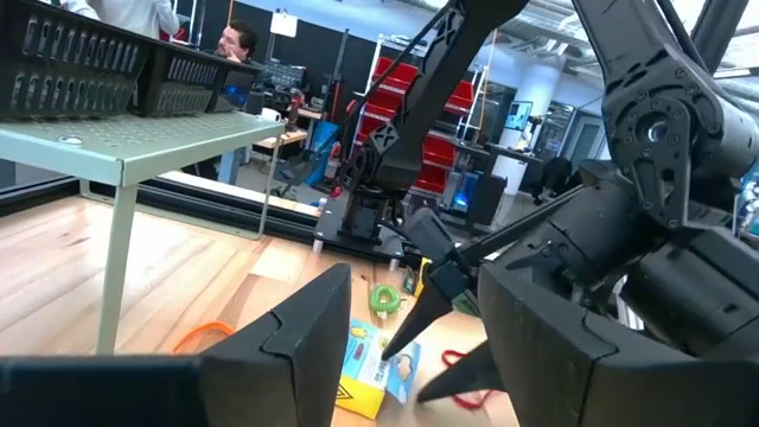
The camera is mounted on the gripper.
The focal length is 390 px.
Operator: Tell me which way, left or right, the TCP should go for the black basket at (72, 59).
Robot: left
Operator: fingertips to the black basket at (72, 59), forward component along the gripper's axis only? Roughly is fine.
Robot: The black basket at (72, 59) is 11 cm ahead.
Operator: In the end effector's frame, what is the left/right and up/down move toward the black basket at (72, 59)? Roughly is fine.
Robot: It's 16 cm to the left and 6 cm up.
